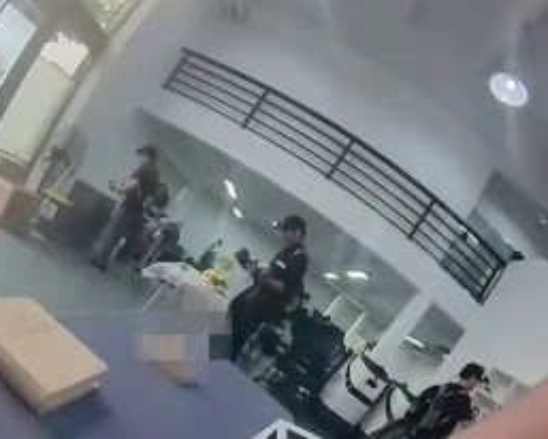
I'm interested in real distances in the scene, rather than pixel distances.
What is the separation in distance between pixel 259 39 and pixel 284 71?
80.4cm

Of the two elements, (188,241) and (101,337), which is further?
(188,241)

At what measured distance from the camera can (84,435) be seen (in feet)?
1.03

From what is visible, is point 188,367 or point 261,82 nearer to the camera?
point 188,367

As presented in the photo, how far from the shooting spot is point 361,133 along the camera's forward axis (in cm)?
542.2

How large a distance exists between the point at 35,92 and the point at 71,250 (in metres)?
2.15

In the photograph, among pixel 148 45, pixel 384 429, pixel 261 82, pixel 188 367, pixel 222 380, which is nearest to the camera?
pixel 188 367

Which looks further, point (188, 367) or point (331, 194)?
point (331, 194)

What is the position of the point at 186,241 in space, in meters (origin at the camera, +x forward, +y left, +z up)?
(6.149, 1.663, -0.389)

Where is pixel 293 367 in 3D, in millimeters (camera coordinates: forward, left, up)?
(3769, -309, -1790)

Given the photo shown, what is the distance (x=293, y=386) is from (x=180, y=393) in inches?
147.51

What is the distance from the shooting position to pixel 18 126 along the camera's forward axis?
3419mm

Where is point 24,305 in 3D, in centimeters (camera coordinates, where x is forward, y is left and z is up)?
(42.6, 42.0, -12.4)

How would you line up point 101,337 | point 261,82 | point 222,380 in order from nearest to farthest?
point 101,337 < point 222,380 < point 261,82

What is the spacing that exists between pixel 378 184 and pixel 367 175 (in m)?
0.20

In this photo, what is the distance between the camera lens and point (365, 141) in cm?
540.1

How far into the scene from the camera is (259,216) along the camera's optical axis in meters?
6.32

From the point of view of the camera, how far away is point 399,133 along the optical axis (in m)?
5.46

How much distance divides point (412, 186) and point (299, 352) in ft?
10.48

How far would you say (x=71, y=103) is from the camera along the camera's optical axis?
159.28 inches

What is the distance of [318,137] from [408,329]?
10.532ft

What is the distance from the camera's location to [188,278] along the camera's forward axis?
2284 mm

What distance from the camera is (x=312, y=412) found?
3967 millimetres
